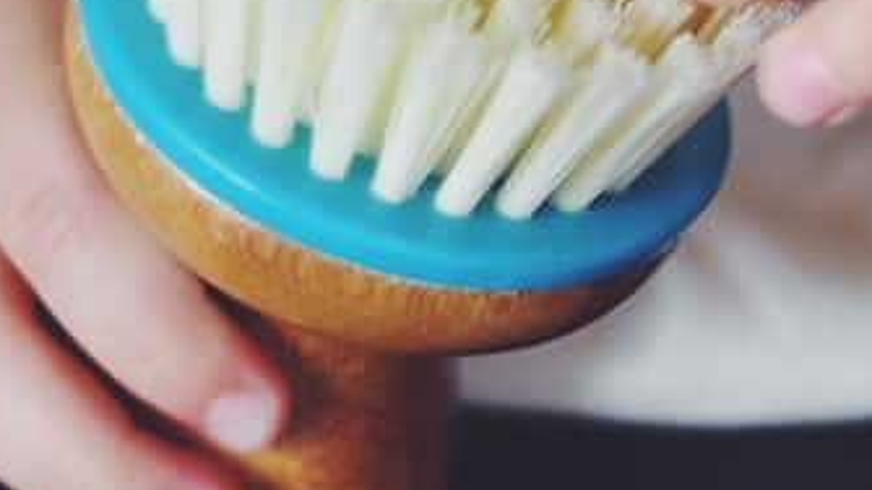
the scrub brush depth value:
294 mm
the blue plastic rim real-world length:
53 mm
the wooden brush handle @ 331,374 distance to camera:
331 mm
the blue plastic rim depth value:
301 mm
